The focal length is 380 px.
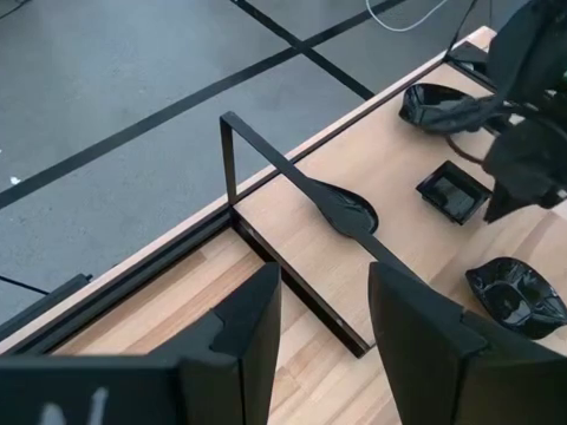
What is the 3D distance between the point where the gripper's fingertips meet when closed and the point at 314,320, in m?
0.30

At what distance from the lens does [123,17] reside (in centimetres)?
204.8

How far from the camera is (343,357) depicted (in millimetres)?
376

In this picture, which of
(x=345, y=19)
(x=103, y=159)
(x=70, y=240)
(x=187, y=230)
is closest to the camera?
(x=187, y=230)

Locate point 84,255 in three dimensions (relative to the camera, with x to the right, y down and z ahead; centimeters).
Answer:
(-67.4, 14.6, 130.4)

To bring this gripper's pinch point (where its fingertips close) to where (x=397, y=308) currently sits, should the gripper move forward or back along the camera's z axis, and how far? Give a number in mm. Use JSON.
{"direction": "back", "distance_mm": 26}

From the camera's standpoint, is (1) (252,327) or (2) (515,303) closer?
(1) (252,327)

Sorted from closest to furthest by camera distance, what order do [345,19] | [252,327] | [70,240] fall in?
[252,327]
[70,240]
[345,19]

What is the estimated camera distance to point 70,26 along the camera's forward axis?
1.98 m

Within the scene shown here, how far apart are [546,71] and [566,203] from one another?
1.062 feet

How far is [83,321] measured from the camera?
1.221ft

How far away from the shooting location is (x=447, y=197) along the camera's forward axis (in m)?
0.42

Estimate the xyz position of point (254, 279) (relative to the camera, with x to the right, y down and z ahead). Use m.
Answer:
(-0.007, 0.016, 0.093)

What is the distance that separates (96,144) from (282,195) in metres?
1.40

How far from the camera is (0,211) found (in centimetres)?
137.8

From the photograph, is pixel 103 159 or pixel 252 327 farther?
pixel 103 159

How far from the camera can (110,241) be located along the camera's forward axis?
1.34 m

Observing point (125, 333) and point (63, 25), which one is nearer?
point (125, 333)

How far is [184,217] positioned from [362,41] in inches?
55.53

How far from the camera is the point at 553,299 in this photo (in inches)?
15.24

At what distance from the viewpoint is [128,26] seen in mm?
2007

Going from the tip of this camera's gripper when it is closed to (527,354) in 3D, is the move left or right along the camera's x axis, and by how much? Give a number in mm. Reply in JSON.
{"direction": "right", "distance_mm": 25}

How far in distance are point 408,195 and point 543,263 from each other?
18.8 centimetres

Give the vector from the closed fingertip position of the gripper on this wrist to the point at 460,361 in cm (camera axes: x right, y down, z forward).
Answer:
(1.5, 0.3, -5.0)

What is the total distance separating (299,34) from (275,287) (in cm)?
222.3

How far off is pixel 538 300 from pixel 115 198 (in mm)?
1378

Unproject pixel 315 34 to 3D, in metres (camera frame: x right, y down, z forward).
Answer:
(0.179, -0.973, 2.091)
